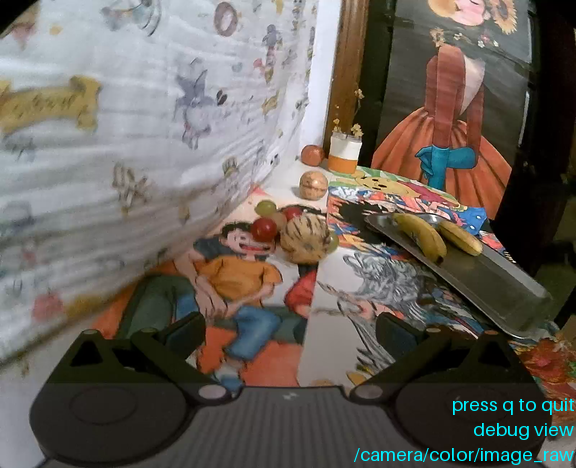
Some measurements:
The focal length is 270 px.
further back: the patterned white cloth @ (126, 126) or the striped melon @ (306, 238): the striped melon
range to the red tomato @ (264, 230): 0.301 m
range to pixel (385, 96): 0.794 m
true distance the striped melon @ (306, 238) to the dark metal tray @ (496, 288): 0.278 m
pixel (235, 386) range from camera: 0.146 m
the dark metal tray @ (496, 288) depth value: 0.283 m
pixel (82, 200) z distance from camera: 0.108 m
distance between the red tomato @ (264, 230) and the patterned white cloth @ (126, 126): 0.198 m
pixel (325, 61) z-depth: 0.615 m
